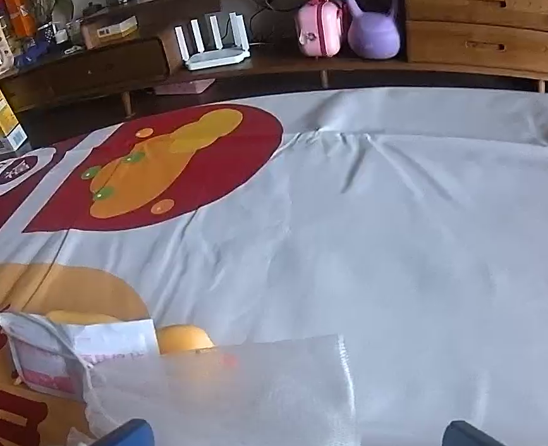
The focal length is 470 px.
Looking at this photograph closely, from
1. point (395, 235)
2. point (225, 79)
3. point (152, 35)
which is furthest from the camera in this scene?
point (225, 79)

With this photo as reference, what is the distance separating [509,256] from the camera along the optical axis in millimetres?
260

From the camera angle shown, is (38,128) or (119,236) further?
(38,128)

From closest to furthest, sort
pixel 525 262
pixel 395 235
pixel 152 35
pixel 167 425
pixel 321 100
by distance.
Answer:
pixel 167 425
pixel 525 262
pixel 395 235
pixel 321 100
pixel 152 35

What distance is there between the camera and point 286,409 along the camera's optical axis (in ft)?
0.53

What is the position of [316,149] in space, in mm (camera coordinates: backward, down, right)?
(-388, -61, 35)

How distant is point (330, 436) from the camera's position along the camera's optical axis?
154 millimetres

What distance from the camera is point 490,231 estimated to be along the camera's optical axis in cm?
27.9

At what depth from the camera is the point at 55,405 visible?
0.731ft

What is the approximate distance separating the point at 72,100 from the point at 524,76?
1.74 m

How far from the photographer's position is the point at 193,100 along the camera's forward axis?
1869 mm

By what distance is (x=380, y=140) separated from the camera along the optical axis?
0.39 metres

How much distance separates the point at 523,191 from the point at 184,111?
36.5 cm

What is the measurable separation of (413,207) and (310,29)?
132.8cm

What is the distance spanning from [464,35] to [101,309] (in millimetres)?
1409

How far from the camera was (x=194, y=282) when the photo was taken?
28.8 centimetres

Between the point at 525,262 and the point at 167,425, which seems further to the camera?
the point at 525,262

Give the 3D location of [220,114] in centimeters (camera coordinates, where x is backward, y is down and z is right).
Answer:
(-49.1, -11.6, -5.7)

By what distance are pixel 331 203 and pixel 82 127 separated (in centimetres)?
184.5

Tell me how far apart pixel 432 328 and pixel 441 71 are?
1474mm

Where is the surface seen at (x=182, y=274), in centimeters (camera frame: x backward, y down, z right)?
(-29.6, 3.2, -5.9)

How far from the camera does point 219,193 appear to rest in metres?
0.36

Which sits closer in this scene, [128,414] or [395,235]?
[128,414]
